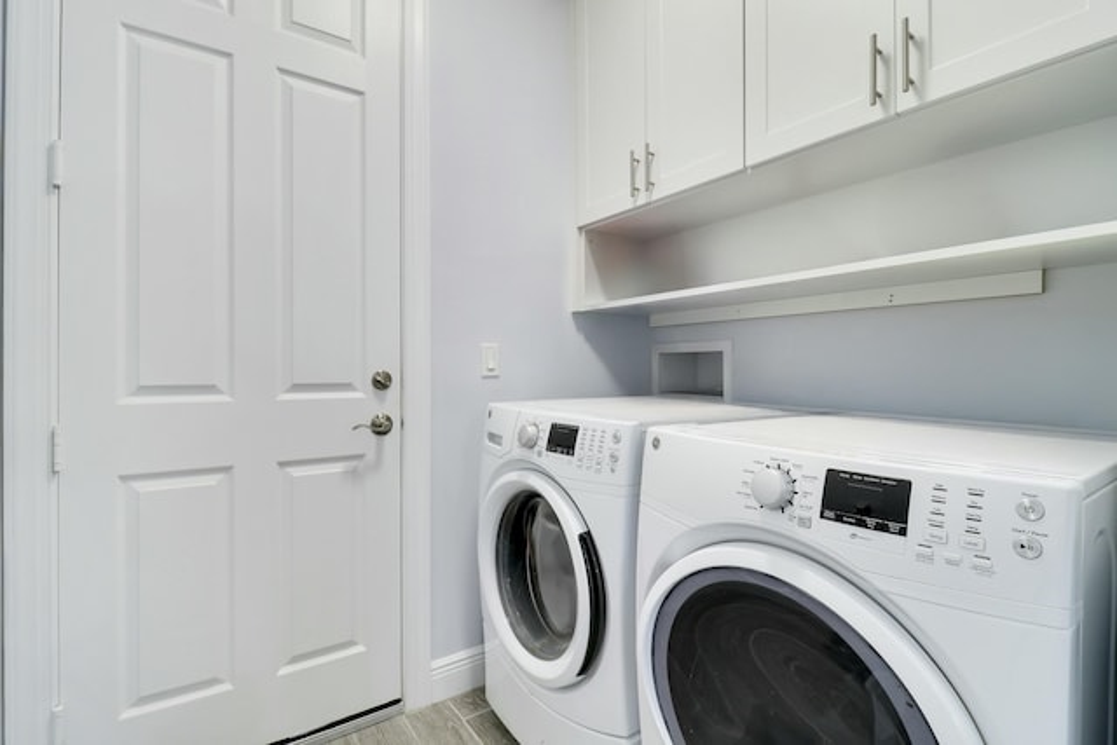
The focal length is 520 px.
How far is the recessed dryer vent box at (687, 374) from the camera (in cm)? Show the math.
Edges: (651, 368), (731, 368)
Physical size ≈ 32.9 cm
Size in the image = 731 - 651 = 80 px
Depth = focal length · physical size / size in the image = 520 · 32.9 / 80 = 213.8 cm
